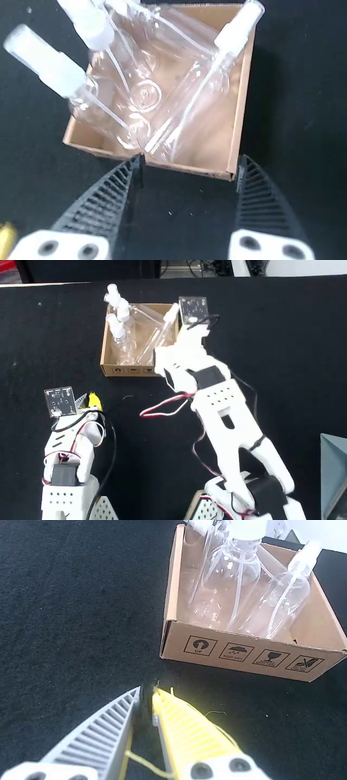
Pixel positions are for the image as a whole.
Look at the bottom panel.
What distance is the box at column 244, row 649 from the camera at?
Approximately 0.206 metres.
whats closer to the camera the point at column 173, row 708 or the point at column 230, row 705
The point at column 173, row 708.
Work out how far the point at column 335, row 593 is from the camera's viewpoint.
Approximately 0.341 metres.
